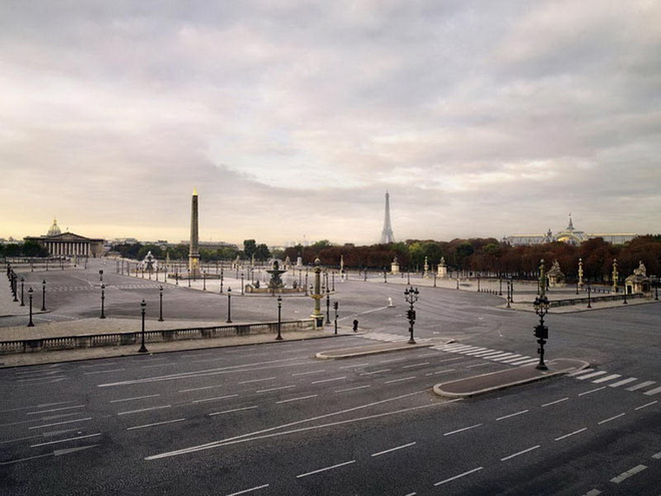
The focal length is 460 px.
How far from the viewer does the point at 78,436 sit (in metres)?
17.5

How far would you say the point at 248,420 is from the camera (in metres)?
19.3

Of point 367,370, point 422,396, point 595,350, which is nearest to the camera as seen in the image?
point 422,396

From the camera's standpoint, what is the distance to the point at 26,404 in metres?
21.3

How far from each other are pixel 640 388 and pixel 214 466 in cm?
2269

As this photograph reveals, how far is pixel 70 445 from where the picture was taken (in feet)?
55.0

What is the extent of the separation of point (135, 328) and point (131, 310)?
16.6 meters

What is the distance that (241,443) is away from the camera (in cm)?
1697

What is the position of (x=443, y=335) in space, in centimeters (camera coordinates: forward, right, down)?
(4241, 1038, 803)

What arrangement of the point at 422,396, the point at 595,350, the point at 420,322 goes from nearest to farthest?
1. the point at 422,396
2. the point at 595,350
3. the point at 420,322

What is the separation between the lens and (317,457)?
52.0 feet

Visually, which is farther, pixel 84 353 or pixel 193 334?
pixel 193 334

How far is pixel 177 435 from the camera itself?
17672mm

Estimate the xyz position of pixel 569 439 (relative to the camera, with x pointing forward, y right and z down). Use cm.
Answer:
(1745, 906, 725)

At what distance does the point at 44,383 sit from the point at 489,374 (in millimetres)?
25068

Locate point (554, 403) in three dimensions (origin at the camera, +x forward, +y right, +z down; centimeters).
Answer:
(2200, 1070, 742)

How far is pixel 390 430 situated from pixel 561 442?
20.8ft

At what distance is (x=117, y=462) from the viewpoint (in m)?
15.4

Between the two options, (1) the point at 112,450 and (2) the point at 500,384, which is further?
(2) the point at 500,384

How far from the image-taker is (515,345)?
123 feet

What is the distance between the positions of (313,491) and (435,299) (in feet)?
224

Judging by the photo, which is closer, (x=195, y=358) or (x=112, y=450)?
(x=112, y=450)

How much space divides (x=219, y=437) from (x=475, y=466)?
366 inches
